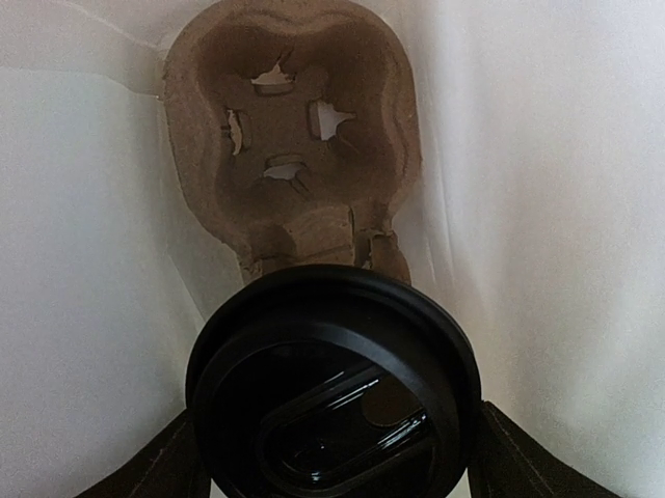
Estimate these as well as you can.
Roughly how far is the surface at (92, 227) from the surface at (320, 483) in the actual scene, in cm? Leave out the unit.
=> 14.1
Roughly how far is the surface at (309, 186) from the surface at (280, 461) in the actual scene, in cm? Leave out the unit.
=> 9.0
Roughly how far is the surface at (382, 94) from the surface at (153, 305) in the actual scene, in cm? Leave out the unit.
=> 13.2
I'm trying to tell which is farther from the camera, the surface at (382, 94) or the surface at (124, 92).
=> surface at (124, 92)
